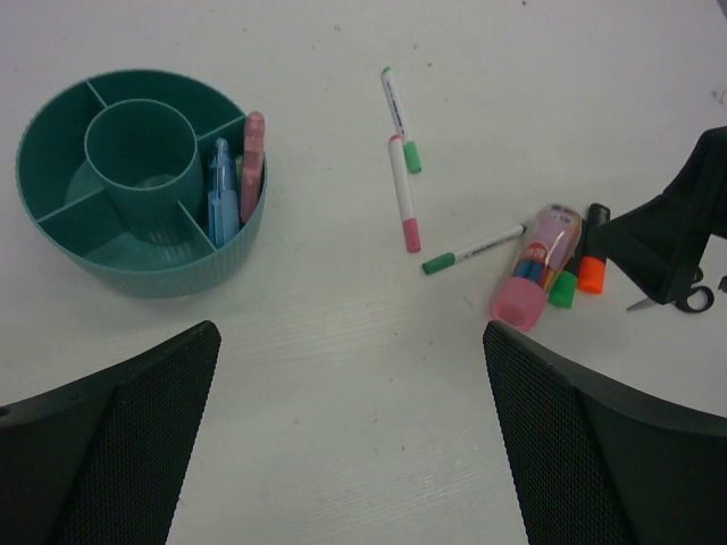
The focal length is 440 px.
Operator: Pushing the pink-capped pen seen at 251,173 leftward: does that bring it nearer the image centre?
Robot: no
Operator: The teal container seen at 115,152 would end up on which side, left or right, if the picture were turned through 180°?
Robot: right
